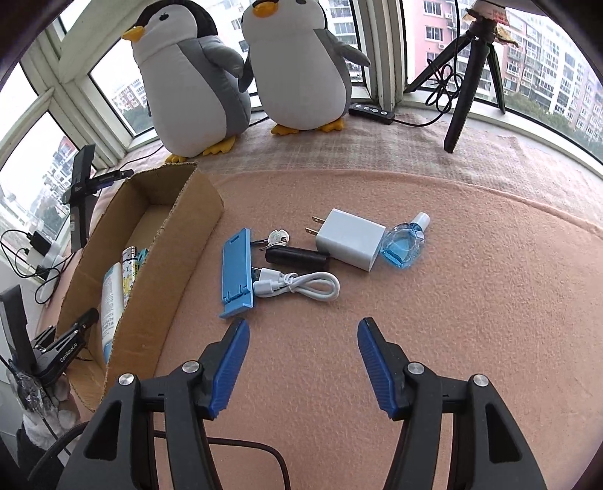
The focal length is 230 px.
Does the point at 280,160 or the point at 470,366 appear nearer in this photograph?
the point at 470,366

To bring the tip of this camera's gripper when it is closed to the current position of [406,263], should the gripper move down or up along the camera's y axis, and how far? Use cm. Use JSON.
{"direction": "up", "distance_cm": 3.4}

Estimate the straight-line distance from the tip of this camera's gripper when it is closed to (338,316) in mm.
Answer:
47

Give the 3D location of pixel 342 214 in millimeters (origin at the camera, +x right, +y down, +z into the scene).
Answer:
(31, -37, 182)

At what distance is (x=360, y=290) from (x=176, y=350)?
173 millimetres

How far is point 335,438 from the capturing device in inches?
4.98

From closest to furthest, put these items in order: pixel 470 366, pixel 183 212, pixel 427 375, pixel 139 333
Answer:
pixel 427 375, pixel 470 366, pixel 139 333, pixel 183 212

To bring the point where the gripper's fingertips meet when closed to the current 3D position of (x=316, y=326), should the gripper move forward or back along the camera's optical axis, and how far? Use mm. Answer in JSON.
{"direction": "forward", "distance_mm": 39}

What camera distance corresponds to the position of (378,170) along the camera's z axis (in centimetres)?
22.8

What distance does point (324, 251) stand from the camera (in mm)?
182

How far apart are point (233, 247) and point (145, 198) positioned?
203mm

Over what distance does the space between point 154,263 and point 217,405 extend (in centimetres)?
14.2

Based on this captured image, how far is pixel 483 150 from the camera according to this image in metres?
0.21

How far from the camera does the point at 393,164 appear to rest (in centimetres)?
22.7

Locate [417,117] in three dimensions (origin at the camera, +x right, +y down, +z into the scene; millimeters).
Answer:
(164, -205, 257)

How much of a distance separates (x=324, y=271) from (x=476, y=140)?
290 millimetres

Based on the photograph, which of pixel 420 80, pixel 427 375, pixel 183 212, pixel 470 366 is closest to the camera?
pixel 427 375

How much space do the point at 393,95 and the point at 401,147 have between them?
0.361 ft

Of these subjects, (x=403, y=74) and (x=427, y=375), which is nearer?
(x=427, y=375)

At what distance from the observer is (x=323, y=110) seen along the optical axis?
0.816 ft

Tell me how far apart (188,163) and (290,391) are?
224 millimetres

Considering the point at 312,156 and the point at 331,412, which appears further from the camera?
the point at 312,156

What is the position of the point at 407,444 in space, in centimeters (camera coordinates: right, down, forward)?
(2.7, 4.8, 4.1)

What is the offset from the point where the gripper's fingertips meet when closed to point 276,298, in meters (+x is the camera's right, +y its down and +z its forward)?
(-0.023, -0.006, 0.056)

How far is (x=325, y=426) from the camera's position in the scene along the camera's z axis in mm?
132

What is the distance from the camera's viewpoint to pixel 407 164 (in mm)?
225

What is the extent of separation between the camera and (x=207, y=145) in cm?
30.9
